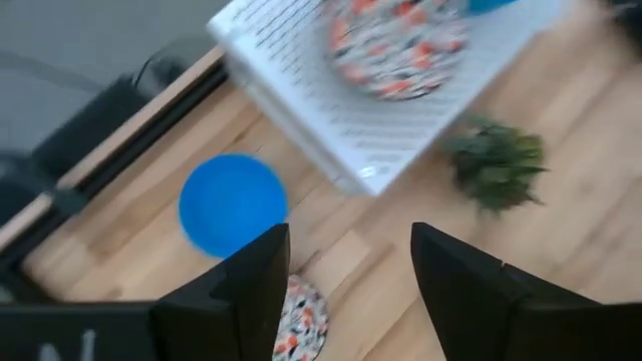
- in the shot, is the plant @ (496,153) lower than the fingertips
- No.
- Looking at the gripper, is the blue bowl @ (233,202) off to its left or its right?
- Easy: left.
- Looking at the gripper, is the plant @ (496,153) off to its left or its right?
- Easy: right.
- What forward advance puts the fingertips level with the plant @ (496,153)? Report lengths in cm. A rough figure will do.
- About 27 cm along the axis.
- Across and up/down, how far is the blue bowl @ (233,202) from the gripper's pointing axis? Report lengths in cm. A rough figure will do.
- Move 12 cm left and 10 cm down.
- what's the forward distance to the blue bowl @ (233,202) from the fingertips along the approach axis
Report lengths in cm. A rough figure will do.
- 28 cm.
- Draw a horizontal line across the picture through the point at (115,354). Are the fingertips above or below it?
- In the picture, the fingertips are above the point at (115,354).
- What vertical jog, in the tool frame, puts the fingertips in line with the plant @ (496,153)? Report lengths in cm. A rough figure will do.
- You'd move 4 cm down.
